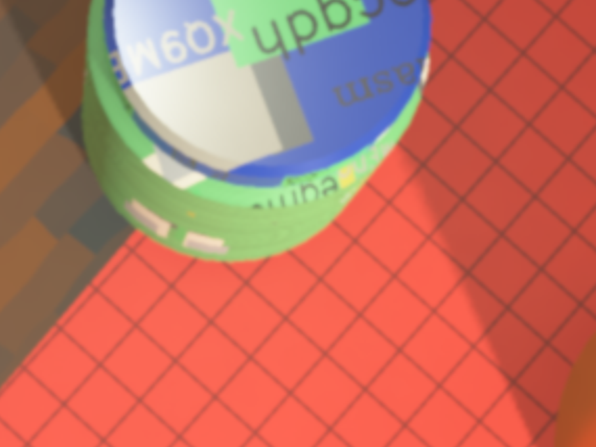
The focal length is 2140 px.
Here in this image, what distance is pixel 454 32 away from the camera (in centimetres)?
52.1

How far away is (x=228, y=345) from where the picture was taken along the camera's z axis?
50.2cm

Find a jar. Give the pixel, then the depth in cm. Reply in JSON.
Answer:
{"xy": [251, 57], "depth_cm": 40.9}

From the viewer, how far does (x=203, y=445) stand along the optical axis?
1.634 ft

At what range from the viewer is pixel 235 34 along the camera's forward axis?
1.344 feet

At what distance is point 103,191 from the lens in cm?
49.8
